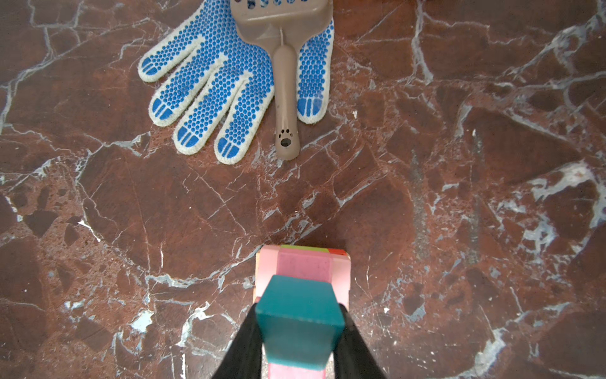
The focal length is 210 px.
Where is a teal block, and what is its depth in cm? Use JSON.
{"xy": [298, 321], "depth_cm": 7.6}
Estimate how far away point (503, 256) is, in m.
0.176
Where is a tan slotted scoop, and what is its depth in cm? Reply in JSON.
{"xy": [285, 98], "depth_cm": 18.3}
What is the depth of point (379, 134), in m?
0.188
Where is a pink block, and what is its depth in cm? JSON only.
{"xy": [303, 267], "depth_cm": 12.1}
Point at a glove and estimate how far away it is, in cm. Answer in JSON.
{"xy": [212, 82], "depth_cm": 19.2}
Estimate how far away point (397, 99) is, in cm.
19.0
